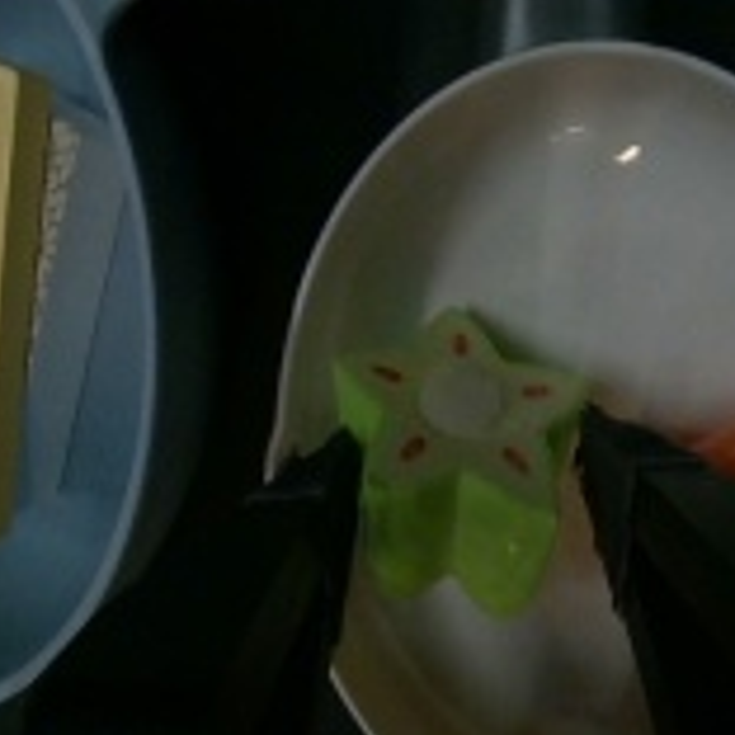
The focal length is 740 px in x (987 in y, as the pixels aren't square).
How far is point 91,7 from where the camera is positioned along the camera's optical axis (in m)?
0.12

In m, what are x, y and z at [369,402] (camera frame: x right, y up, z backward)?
(0.001, -0.005, -0.142)

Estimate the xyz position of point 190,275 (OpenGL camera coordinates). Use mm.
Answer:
(-32, 12, -137)

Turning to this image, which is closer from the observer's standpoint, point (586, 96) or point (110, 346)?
point (586, 96)

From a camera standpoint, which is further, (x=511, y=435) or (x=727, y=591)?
(x=511, y=435)

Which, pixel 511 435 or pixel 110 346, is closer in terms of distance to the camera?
pixel 511 435

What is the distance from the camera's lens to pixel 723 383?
0.484 feet

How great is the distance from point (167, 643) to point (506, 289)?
0.326 feet

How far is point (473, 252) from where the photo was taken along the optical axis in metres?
0.16

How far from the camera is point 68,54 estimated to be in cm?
17.5

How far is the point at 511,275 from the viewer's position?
0.16 meters

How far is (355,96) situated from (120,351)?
7.2 cm

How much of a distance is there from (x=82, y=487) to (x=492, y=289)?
10.8cm

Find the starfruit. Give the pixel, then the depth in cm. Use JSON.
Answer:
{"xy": [459, 464], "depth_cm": 13.1}

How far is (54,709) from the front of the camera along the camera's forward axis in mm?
75

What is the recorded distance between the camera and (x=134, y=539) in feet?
0.45

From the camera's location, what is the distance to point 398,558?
0.13 m

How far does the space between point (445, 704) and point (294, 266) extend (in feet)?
0.28

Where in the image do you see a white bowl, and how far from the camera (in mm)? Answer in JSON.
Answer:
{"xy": [628, 200], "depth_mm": 149}
